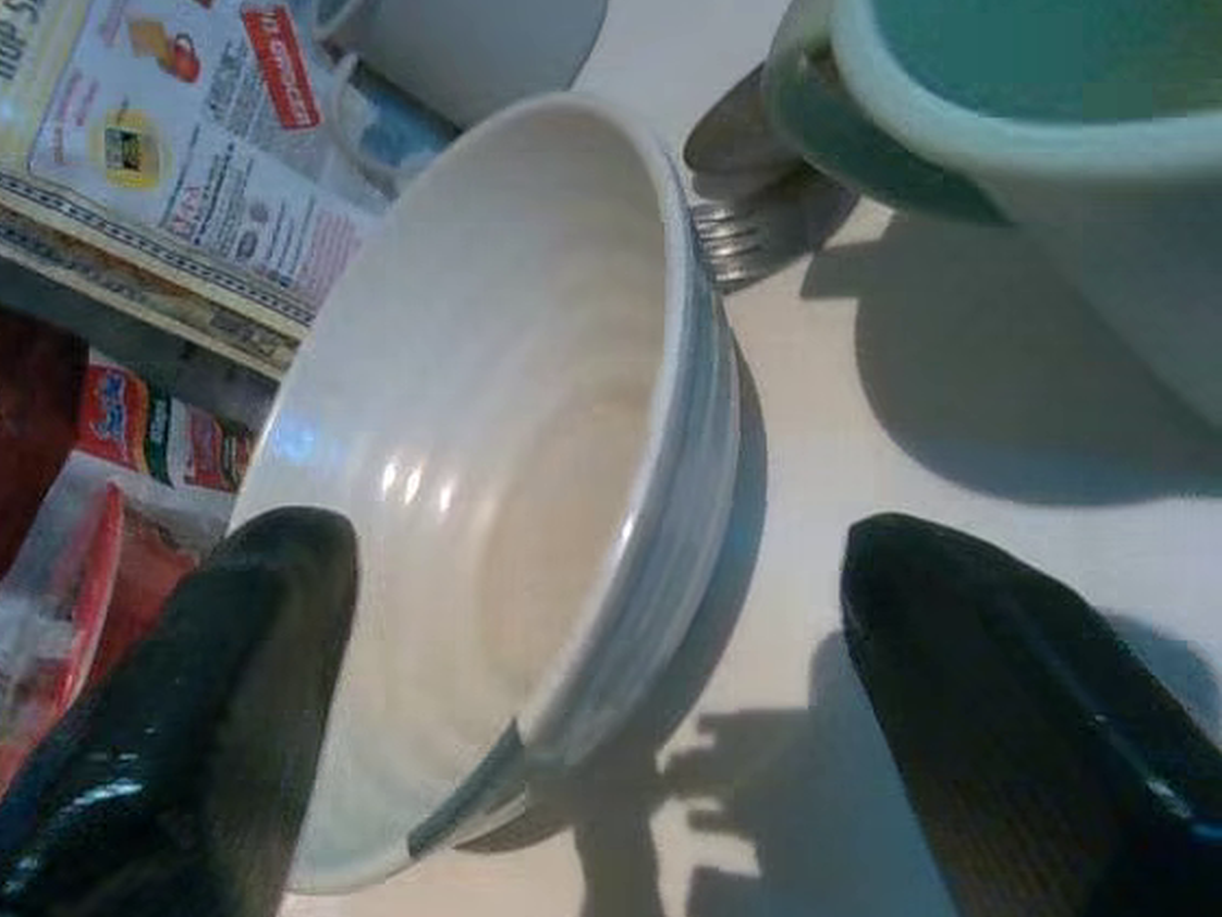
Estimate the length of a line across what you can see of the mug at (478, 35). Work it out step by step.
Real size ≈ 9.9 cm
Opposite edges: (316, 35), (595, 35)
Size in the image = 595 - 316 = 279 px
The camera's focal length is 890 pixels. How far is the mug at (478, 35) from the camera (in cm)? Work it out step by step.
Depth = focal length × real size / size in the image = 890 × 9.9 / 279 = 31.6 cm
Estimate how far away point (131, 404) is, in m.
0.364
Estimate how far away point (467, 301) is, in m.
0.231
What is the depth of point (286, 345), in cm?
37.1
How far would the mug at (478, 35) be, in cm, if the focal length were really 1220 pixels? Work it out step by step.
Depth = focal length × real size / size in the image = 1220 × 9.9 / 279 = 43.3 cm
